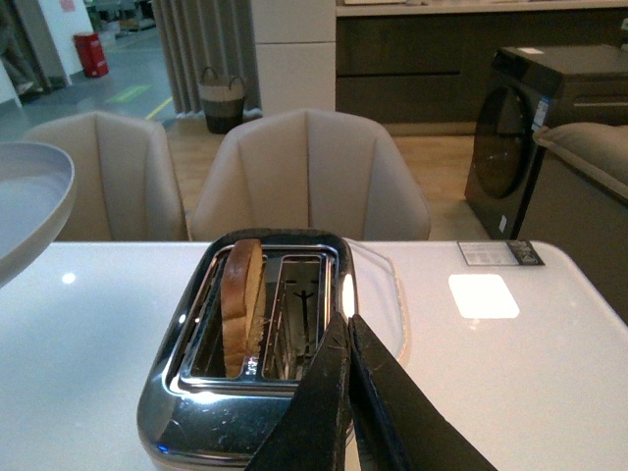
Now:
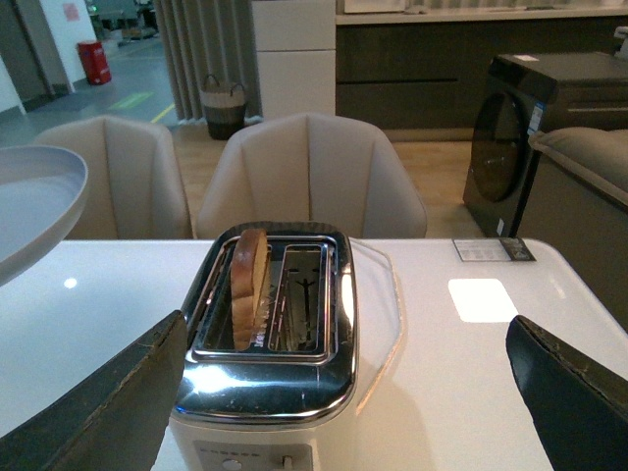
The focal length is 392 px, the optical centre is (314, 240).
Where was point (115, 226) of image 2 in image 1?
[108, 225]
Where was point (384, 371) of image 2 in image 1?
hidden
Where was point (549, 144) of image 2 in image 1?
[554, 140]
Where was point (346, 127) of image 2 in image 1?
[347, 123]
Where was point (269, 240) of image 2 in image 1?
[264, 250]
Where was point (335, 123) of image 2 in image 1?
[335, 119]
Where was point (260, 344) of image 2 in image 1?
[253, 371]
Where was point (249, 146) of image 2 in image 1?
[246, 143]
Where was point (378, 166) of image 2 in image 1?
[380, 164]
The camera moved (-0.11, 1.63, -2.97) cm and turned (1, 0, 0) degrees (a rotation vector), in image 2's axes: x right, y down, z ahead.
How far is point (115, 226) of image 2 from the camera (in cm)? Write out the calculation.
Match in image 1: (108, 225)
Lens distortion: small
Corrected for the turn = (108, 225) rotated by (-1, 0, 0) degrees = (108, 232)
Disparity in x = 108 - 115 = -7 px, too small to triangulate
Depth by eye ~ 99.7 cm
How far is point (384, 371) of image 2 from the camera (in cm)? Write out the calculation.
Match in image 1: hidden, so can't triangulate
Depth by eye ~ 50.6 cm
